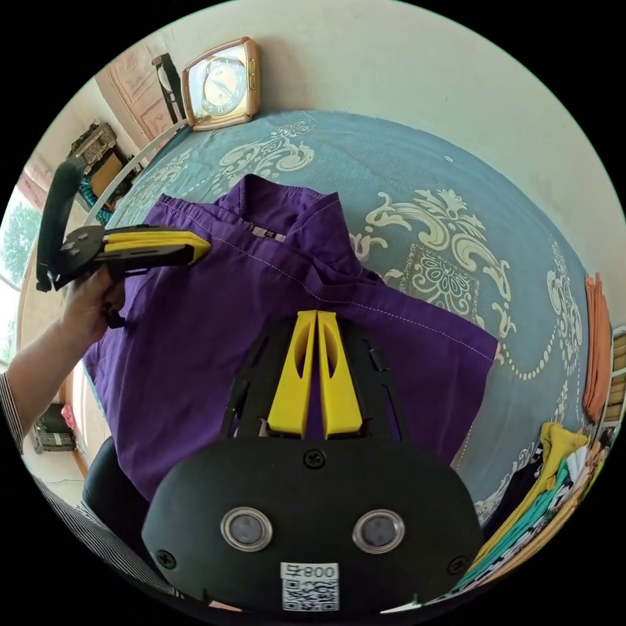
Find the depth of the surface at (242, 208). approximately 0.228 meters
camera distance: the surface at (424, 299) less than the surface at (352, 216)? yep
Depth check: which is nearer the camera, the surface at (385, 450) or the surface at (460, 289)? the surface at (385, 450)
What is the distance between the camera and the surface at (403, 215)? approximately 0.224 meters
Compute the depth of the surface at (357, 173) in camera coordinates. approximately 0.252 meters
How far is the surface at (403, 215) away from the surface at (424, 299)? approximately 0.130 meters
